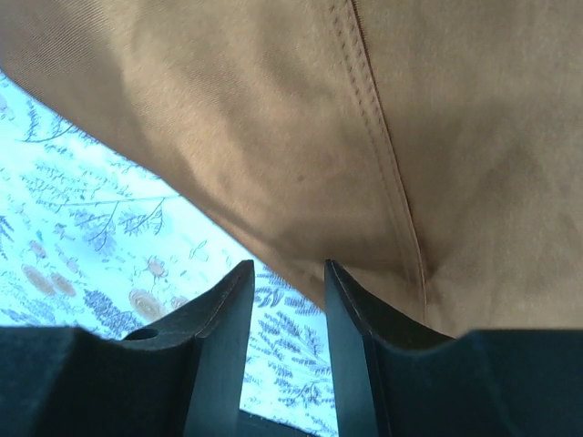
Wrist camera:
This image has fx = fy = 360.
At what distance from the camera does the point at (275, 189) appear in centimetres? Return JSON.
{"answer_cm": 15.3}

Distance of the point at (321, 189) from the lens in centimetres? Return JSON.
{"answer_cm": 14.4}

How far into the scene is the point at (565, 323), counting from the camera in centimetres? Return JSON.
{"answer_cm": 13.6}

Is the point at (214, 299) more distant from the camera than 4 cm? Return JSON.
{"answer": true}

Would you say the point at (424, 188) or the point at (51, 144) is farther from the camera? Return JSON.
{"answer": "point at (51, 144)"}

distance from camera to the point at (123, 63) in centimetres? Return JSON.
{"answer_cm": 14.5}

